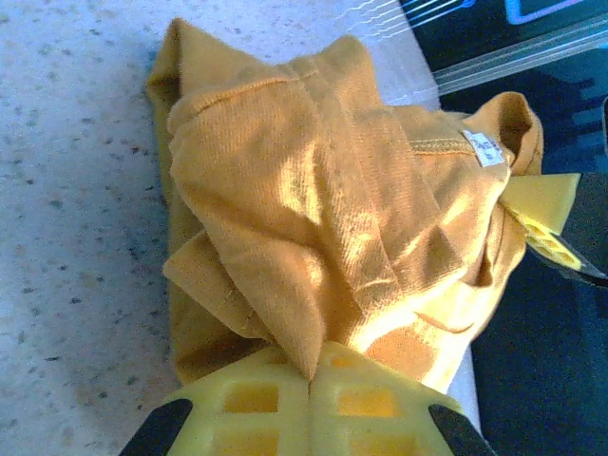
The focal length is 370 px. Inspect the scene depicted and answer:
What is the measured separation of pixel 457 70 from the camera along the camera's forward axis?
0.743 metres

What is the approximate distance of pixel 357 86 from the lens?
0.103 m

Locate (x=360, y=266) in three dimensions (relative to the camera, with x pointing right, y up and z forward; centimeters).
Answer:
(1.3, -0.9, 8.5)

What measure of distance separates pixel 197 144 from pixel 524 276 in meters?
0.714

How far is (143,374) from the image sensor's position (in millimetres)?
113

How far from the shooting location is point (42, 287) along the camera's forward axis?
9.3 centimetres

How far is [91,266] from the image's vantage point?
0.105m

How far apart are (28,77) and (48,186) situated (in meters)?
0.030

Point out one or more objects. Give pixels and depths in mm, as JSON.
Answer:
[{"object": "t-shirt", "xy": [313, 229], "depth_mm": 83}]

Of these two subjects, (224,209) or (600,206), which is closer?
(224,209)

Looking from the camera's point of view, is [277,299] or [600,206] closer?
[277,299]

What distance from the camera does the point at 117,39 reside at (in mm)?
123

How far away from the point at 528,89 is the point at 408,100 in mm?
366

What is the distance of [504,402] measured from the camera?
63.3cm

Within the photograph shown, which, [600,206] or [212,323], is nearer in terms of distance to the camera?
[212,323]

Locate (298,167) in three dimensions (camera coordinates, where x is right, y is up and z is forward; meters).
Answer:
(-0.001, 0.013, 0.082)

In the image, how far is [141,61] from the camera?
13.0cm

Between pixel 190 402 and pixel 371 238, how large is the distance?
0.167 ft
